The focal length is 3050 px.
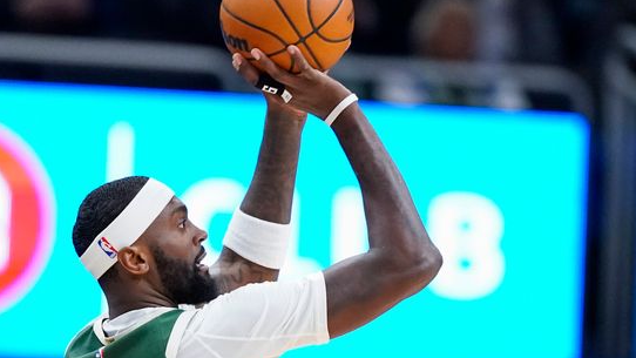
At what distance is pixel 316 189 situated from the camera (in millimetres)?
17595

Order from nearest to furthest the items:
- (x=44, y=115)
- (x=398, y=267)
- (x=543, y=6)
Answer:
(x=398, y=267) < (x=44, y=115) < (x=543, y=6)

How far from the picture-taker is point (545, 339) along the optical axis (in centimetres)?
1822

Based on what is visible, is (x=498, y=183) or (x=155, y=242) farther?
(x=498, y=183)

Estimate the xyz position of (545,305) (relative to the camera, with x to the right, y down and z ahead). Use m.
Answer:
(1.35, 0.76, 18.19)

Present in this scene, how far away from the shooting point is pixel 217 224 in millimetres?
17275

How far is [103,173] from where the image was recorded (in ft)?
56.5

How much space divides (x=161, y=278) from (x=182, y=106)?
9.10 m

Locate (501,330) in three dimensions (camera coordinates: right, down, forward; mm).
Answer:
(1090, 898, 18090)

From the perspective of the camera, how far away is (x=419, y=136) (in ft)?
58.3

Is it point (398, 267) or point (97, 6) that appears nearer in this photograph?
point (398, 267)

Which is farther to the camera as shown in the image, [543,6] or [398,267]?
[543,6]

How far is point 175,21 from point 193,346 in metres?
11.5

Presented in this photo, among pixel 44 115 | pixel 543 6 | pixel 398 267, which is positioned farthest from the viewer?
pixel 543 6

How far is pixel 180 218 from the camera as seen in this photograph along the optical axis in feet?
27.4

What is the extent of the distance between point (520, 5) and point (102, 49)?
411 cm

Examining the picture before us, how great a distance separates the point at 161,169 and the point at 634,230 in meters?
3.28

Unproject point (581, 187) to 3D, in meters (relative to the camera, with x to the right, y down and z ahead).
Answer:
(1.56, 0.05, 18.12)

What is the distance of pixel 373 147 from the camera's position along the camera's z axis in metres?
7.78

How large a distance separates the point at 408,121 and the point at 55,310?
7.69ft

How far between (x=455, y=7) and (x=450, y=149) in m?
1.64

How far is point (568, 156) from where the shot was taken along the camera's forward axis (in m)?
18.1

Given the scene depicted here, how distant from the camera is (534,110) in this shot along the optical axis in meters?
18.0
